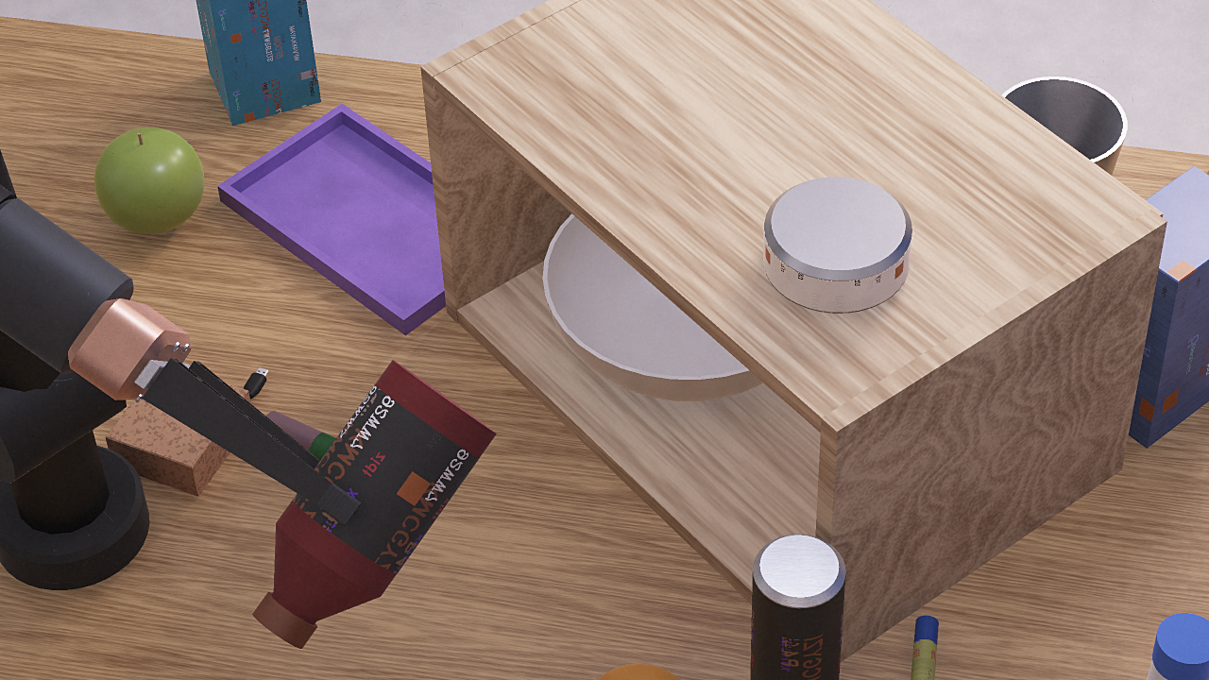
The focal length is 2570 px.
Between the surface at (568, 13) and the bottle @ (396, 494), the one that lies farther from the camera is the surface at (568, 13).
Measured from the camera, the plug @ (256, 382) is 1.74 meters away.
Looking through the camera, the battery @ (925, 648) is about 1.57 meters away.
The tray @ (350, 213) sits 1.86 meters from the camera.
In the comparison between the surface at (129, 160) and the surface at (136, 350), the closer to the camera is the surface at (136, 350).
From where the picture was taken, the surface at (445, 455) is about 1.24 meters away.
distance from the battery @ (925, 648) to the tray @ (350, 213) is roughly 0.56 meters
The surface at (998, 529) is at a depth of 1.61 meters.
